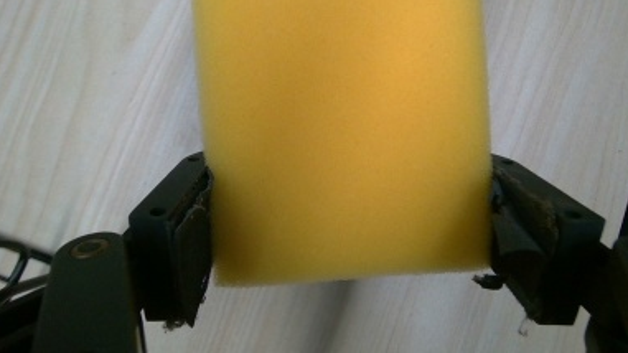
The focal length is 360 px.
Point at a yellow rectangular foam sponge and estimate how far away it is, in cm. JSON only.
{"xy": [342, 80], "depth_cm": 8.3}
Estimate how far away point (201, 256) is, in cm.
8.0
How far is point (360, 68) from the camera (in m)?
0.083
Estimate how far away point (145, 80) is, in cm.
17.0
